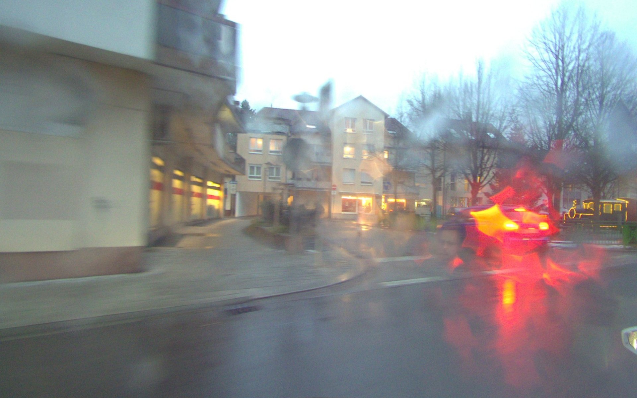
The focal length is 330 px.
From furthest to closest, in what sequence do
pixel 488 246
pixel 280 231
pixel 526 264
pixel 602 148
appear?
pixel 602 148 → pixel 280 231 → pixel 488 246 → pixel 526 264

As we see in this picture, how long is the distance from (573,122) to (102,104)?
2050 cm

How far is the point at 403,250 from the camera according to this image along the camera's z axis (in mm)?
9689

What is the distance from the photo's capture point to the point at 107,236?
595cm

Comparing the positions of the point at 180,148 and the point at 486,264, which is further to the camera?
the point at 180,148

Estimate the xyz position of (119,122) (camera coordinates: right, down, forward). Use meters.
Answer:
(-3.72, -1.41, 6.03)

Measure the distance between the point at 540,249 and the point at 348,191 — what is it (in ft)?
89.3

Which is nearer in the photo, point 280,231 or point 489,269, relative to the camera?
point 489,269

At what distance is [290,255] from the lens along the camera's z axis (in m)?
8.32

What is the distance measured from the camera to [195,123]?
10.3 m

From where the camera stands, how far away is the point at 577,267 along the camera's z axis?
314 inches

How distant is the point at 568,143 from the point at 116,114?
19848mm

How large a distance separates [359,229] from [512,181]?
51.8ft

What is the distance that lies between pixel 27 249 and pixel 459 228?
1040 centimetres

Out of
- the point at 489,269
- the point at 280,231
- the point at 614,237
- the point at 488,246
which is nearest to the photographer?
the point at 489,269

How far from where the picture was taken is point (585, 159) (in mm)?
17105

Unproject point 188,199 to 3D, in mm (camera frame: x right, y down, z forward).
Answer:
(-6729, -104, 16588)

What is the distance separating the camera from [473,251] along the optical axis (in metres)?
9.78

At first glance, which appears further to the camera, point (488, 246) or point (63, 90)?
point (488, 246)

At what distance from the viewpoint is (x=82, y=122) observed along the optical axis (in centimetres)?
576

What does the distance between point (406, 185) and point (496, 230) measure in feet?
96.7

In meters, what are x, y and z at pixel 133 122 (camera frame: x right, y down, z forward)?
(-3.53, -1.42, 6.15)

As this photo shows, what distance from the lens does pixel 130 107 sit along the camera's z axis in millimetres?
6136
